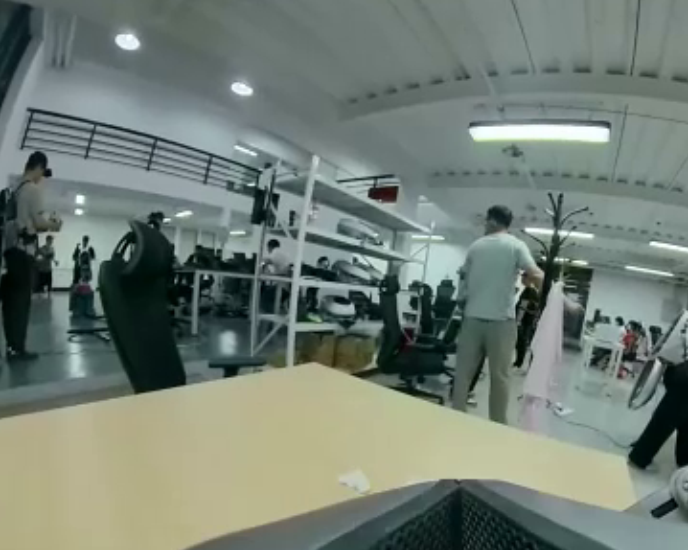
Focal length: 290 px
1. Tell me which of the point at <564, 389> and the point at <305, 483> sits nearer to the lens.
the point at <305, 483>
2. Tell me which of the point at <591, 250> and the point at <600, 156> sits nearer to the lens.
the point at <600, 156>
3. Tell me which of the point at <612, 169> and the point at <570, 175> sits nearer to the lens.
the point at <612, 169>
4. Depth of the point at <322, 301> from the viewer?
2.87 meters
